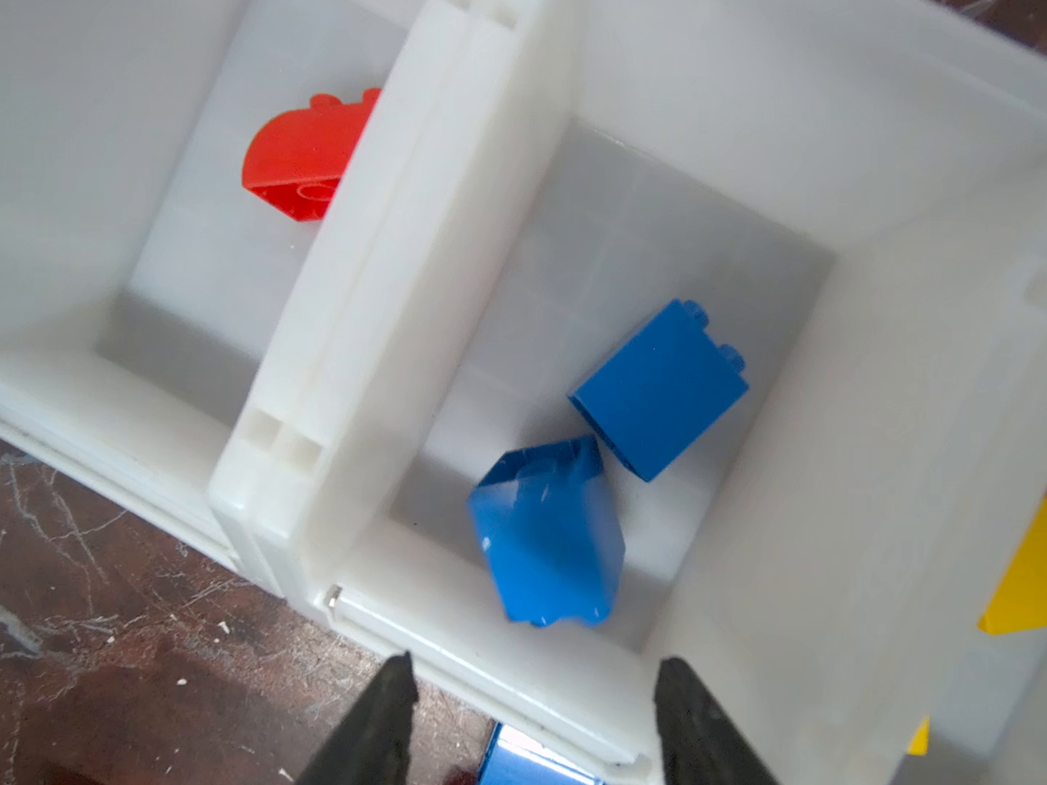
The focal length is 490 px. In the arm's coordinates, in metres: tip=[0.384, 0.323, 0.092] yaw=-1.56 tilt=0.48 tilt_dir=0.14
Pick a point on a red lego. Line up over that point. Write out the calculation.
Red lego: pixel (301, 160)
Going straight down, the gripper lands at: (534, 597)
Gap right in the image ≈ -0.066 m
Gap up in the image ≈ 0.114 m
Image right, in the arm's axes = (cos(yaw), sin(yaw)) = (cos(-1.56), sin(-1.56)) = (0.011, -1.000)
Image up, in the arm's axes = (-sin(yaw), cos(yaw)) = (1.000, 0.011)
Move = gap right × image right + gap up × image up = -0.066 × (0.011, -1.000) + 0.114 × (1.000, 0.011) = (0.113, 0.067) m
Goal = tip + move = (0.384, 0.323) + (0.113, 0.067) = (0.497, 0.390) m
Distance to move = √(0.113² + 0.067²) = 0.131 m
Already lined up (within 0.02 m)? 0.131 ≥ 0.02, so no
